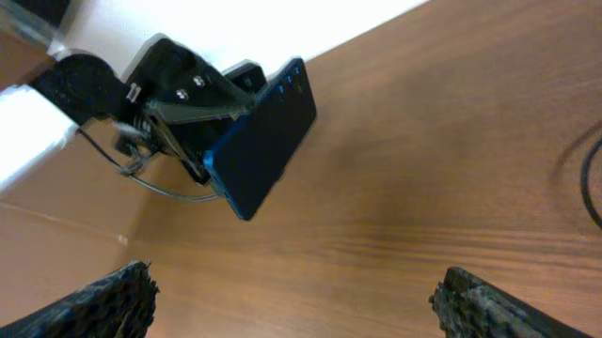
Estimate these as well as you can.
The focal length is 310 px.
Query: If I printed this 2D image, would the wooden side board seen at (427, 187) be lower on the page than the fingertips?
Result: no
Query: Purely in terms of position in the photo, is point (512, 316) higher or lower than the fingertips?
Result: lower
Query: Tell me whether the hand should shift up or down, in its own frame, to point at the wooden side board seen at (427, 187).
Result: down
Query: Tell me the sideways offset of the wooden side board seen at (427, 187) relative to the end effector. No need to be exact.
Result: 148 mm right
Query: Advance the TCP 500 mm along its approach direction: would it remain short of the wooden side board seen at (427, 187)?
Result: no
